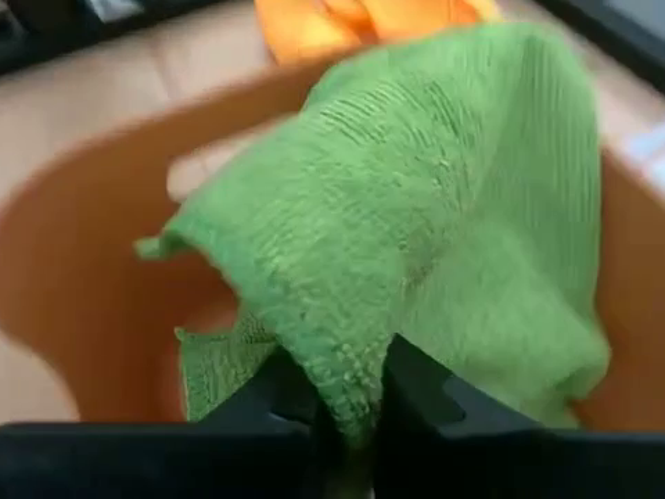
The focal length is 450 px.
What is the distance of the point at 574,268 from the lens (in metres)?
0.14

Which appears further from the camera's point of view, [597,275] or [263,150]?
[597,275]

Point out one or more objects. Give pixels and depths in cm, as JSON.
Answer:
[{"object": "orange tub", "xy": [63, 277], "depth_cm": 14.9}, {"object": "green towel", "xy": [410, 237], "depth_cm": 9.7}]

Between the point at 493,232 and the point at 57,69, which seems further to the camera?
the point at 57,69

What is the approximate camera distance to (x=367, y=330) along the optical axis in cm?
8.0

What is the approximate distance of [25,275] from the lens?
13.6 cm

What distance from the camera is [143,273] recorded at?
0.18 metres

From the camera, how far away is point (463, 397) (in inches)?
2.66

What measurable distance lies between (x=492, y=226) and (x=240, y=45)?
0.954 ft

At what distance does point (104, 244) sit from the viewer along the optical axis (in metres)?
0.16

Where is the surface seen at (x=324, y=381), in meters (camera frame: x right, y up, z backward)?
(-0.001, -0.021, -0.071)

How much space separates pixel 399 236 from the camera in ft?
0.31

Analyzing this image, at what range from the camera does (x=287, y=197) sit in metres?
0.09

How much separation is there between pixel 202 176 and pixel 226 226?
0.712ft

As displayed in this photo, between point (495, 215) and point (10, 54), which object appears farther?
point (10, 54)

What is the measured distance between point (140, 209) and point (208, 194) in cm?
8.9

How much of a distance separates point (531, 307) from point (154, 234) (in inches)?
5.24

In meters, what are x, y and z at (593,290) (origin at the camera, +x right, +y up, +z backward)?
(0.081, -0.013, -0.146)
